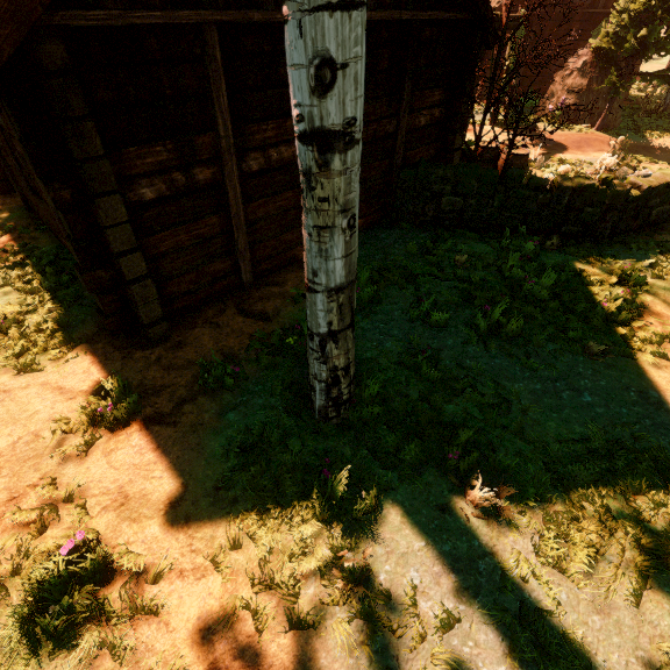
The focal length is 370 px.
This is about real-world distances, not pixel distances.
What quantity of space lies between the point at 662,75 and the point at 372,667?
19.6 meters

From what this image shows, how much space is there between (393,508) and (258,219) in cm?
468

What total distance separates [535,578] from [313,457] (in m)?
2.28

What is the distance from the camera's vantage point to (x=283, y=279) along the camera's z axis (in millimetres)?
6745

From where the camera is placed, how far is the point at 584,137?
14.5 m

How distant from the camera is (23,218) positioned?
841cm

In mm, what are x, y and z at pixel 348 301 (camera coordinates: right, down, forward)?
(122, -310, 3419)

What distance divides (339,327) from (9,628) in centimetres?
363

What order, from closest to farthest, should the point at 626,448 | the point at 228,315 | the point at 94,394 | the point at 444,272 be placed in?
the point at 626,448 → the point at 94,394 → the point at 228,315 → the point at 444,272

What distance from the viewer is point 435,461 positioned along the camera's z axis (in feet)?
13.6

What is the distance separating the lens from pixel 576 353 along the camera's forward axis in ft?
18.0

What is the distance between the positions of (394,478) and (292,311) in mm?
3124

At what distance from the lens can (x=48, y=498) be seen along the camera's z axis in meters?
3.66

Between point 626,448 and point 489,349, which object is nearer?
point 626,448

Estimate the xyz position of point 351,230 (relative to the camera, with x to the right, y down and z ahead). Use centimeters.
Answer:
(13, -83, 293)

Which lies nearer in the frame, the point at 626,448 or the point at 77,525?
the point at 77,525

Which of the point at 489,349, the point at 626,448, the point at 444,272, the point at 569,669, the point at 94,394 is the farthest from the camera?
the point at 444,272

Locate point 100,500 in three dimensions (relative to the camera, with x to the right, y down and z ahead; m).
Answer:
(-2.36, 1.66, 3.73)

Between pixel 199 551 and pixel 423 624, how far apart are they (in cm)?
202

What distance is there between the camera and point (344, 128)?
2333mm

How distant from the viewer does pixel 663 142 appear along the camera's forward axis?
608 inches

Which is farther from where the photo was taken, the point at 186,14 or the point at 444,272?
the point at 444,272

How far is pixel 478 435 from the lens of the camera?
14.1ft
